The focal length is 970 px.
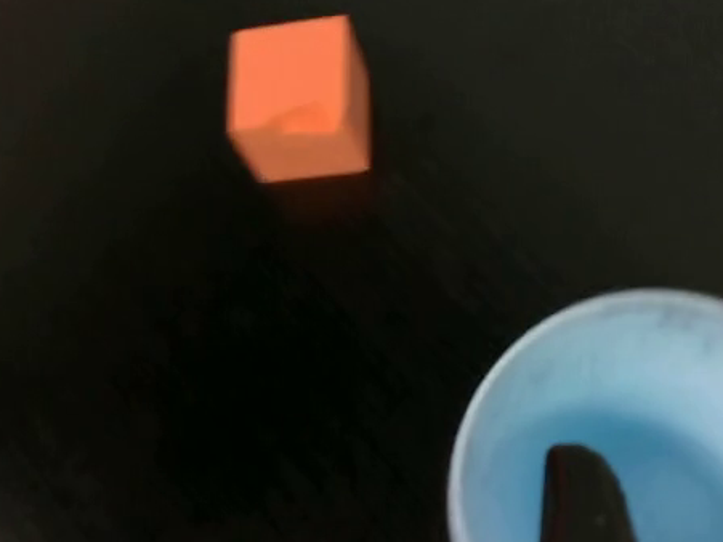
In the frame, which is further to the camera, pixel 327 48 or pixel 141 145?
pixel 141 145

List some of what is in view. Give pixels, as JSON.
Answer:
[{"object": "cup", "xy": [707, 411]}]

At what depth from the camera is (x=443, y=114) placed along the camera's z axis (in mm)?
319

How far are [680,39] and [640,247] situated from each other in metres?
0.07

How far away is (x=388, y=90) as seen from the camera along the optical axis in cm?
32.5

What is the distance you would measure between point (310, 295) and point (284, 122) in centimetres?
5.6

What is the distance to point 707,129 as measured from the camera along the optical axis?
0.30 m

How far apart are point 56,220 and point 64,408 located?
0.216 ft

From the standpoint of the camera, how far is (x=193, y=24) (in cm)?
35.0

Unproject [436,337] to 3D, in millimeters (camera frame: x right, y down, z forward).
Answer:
(23, 20, 293)

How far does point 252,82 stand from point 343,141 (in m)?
0.03

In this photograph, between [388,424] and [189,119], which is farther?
[189,119]

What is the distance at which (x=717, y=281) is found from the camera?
0.28m

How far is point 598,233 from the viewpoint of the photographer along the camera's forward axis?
29.5 cm

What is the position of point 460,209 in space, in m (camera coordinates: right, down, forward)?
(0.032, -0.020, 0.306)

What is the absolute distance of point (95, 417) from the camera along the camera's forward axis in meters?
0.30

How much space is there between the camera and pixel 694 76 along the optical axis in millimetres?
307

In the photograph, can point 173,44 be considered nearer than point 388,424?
No
